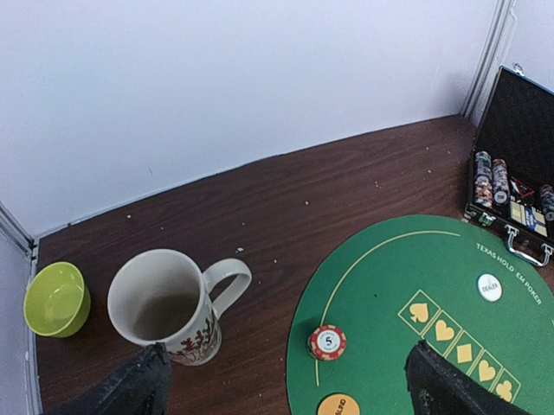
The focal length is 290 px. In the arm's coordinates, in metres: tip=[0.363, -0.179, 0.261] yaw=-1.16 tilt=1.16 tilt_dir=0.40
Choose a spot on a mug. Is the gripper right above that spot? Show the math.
Mug: pixel (160, 303)
Spot straight below the gripper: (284, 409)
Error right in the image: about -0.145 m
Error up in the image: about 0.105 m
Image right, in the arm's axes = (cos(yaw), sin(yaw)) = (cos(-1.16), sin(-1.16)) = (0.399, -0.917)
Image up, in the arm's axes = (-sin(yaw), cos(yaw)) = (0.917, 0.399)
Move = error right * image right + error up * image up = -0.145 * (0.399, -0.917) + 0.105 * (0.917, 0.399) = (0.038, 0.175) m
Goal = tip + move = (0.363, -0.179) + (0.038, 0.175) = (0.401, -0.004) m
Length of the move = sqrt(0.038^2 + 0.175^2) = 0.179 m
Lined up (within 0.02 m)? 0.179 >= 0.02, so no
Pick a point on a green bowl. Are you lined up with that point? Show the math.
Green bowl: pixel (56, 306)
Spot straight below the gripper: (284, 409)
Error right in the image: about -0.343 m
Error up in the image: about 0.092 m
Image right, in the arm's axes = (cos(yaw), sin(yaw)) = (cos(-1.16), sin(-1.16)) = (0.399, -0.917)
Image up, in the arm's axes = (-sin(yaw), cos(yaw)) = (0.917, 0.399)
Move = error right * image right + error up * image up = -0.343 * (0.399, -0.917) + 0.092 * (0.917, 0.399) = (-0.052, 0.351) m
Goal = tip + move = (0.363, -0.179) + (-0.052, 0.351) = (0.311, 0.172) m
Length of the move = sqrt((-0.052)^2 + 0.351^2) = 0.355 m
Lined up (within 0.02 m)? 0.355 >= 0.02, so no
